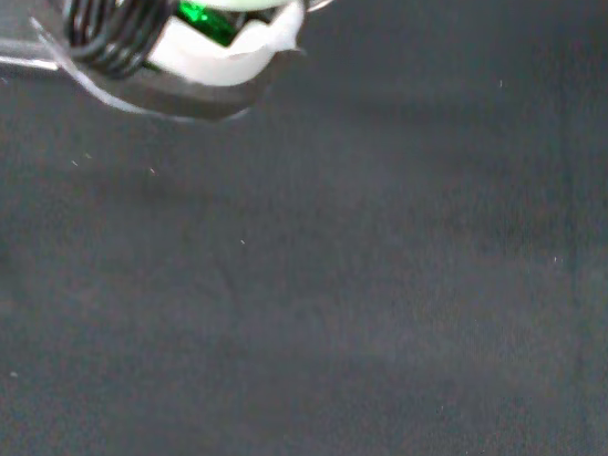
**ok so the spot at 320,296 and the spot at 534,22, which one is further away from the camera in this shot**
The spot at 534,22.

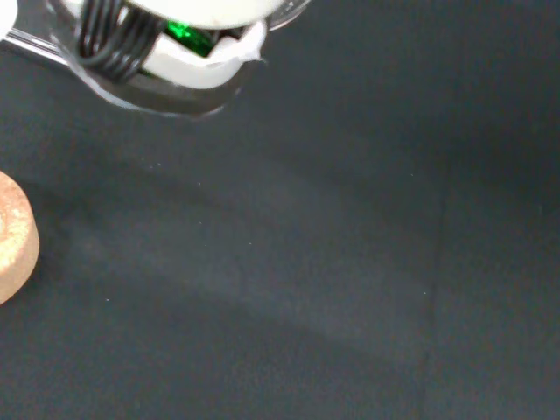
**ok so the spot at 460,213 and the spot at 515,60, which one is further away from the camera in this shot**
The spot at 515,60.

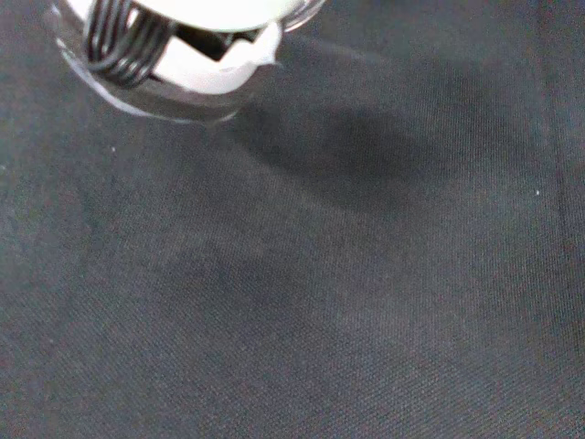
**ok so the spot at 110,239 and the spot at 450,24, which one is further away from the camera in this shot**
The spot at 450,24.

